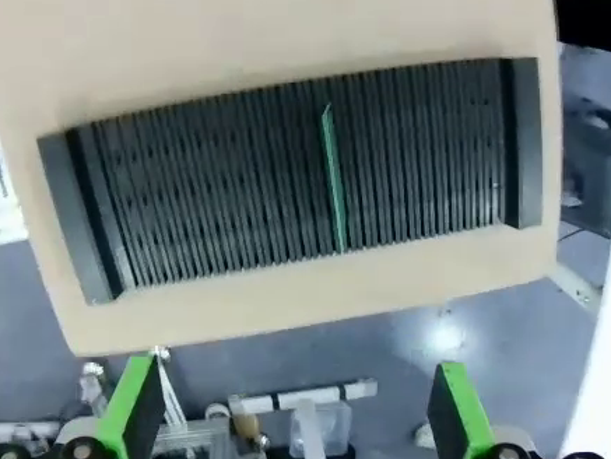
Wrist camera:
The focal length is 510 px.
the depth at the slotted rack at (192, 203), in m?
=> 0.471 m
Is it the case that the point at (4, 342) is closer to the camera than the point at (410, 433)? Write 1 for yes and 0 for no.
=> 1
